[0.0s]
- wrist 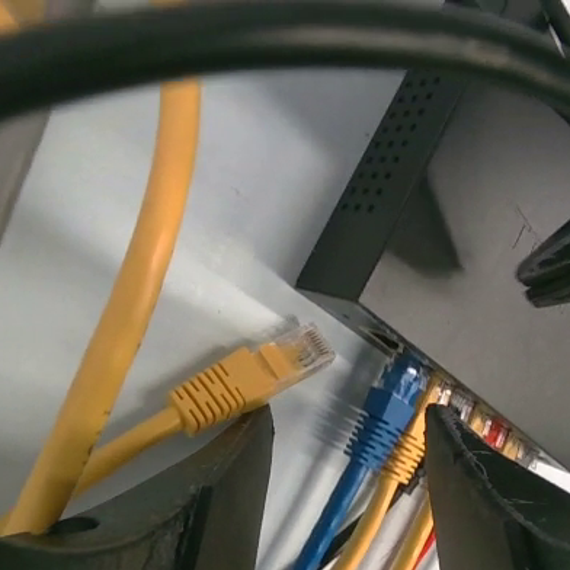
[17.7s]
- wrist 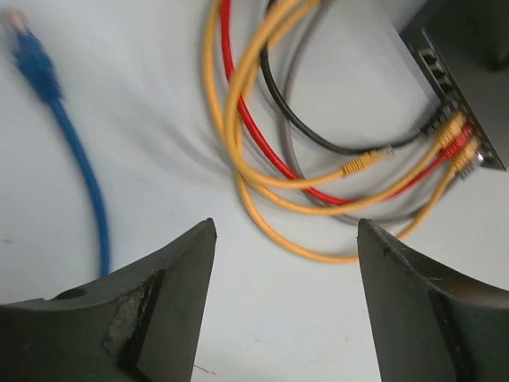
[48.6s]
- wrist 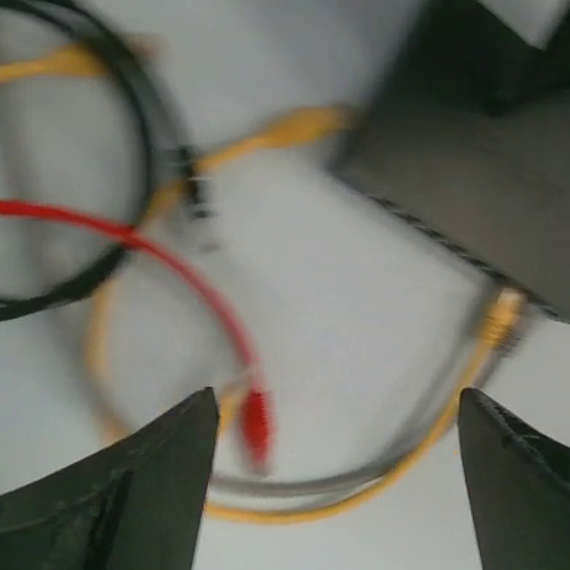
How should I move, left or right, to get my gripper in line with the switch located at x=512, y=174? right
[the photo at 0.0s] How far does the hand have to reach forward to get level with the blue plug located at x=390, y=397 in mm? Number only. 12
